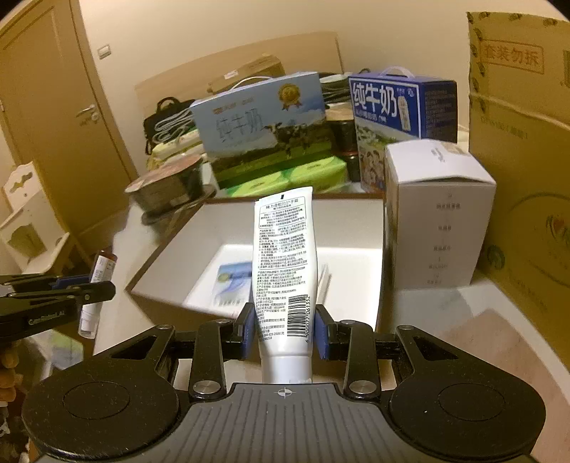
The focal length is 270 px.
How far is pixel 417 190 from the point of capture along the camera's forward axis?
0.27 meters

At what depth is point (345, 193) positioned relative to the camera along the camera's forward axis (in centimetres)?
40.7

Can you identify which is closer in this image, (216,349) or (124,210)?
(216,349)

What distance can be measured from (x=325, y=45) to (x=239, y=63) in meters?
0.59

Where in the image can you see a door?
(46,118)

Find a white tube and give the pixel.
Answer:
(283, 263)

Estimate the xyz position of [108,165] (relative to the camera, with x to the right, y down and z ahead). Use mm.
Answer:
(-1202, -550, 1456)

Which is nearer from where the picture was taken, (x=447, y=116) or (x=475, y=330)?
(x=475, y=330)

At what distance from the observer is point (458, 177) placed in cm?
25.6

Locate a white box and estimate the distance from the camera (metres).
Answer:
(438, 217), 0.288 metres

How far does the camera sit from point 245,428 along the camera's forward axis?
0.145ft

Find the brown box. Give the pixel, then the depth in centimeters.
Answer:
(156,304), 31.0 centimeters

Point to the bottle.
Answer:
[102, 269]

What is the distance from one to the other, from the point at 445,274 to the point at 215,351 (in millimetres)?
370

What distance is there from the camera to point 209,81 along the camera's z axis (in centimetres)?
131.6

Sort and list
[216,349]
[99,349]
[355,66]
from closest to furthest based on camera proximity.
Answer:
[216,349] < [99,349] < [355,66]

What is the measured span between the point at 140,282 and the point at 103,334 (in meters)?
0.21

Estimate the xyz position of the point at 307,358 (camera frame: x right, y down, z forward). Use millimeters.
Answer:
(11, 55, 124)

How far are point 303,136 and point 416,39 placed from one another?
34.77 inches

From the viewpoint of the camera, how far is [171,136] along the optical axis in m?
1.01

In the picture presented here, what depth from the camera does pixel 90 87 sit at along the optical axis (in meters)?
1.12

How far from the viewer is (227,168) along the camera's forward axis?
1.803 ft
